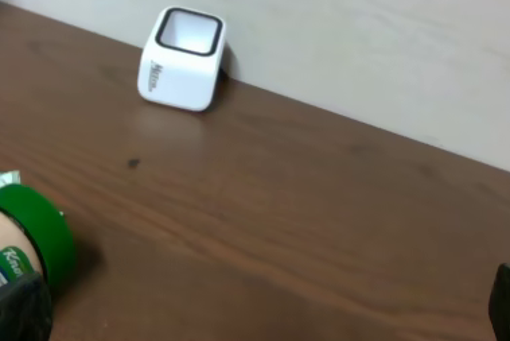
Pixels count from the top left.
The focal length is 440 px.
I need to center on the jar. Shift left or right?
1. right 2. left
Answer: 2
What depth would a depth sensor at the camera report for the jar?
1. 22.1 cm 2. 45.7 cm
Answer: 1
